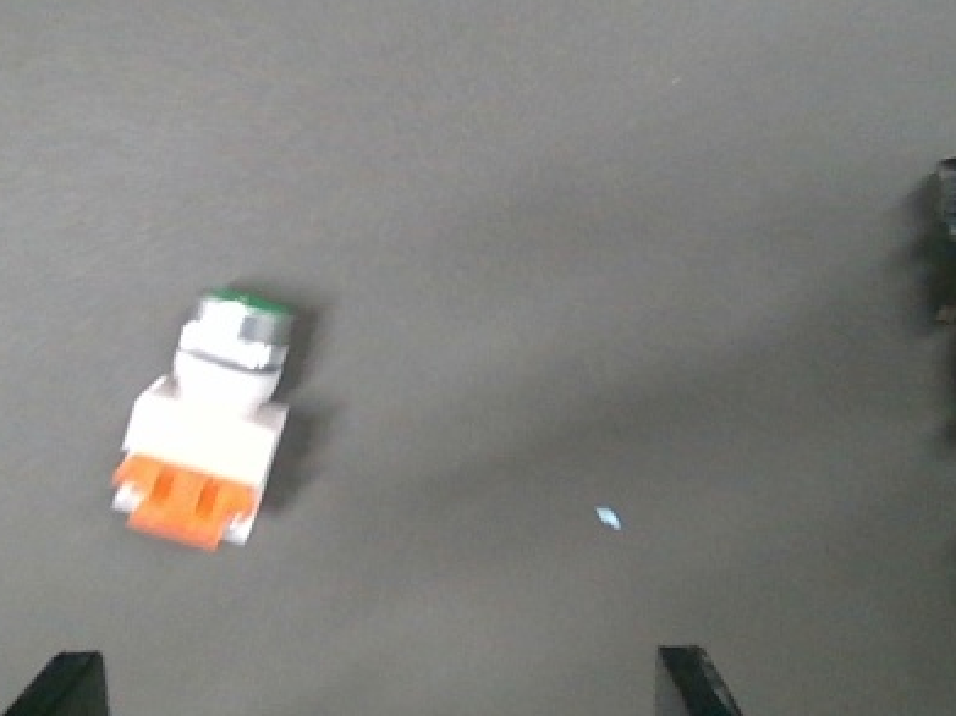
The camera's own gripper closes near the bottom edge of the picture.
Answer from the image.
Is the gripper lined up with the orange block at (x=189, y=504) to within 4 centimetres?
No
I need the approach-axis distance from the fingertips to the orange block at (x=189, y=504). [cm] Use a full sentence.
The remaining forward travel before the fingers are even with the orange block at (x=189, y=504) is 8.5 centimetres.
